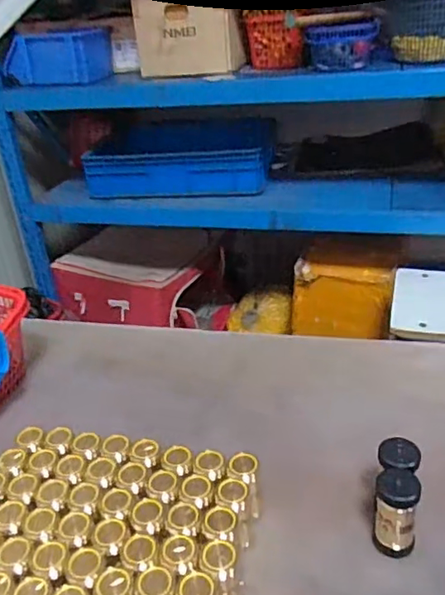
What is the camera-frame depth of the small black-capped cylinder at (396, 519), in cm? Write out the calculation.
Edge pixels: (399, 469), (394, 558)
Actual size parallel to the image plane ≈ 7.6 cm
Size in the image = √((399 − 394)² + (558 − 469)²) = 89 px
Focal length ≈ 550 px
Distance = focal length × actual size / size in the image = 550 × 7.6 / 89 = 47.0 cm
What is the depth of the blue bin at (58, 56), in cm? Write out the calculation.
Edge pixels: (2, 62), (112, 55)
Actual size parallel to the image plane ≈ 27.5 cm
Size in the image = √((112 − 2)² + (62 − 55)²) = 110 px
Distance = focal length × actual size / size in the image = 550 × 27.5 / 110 = 137.5 cm
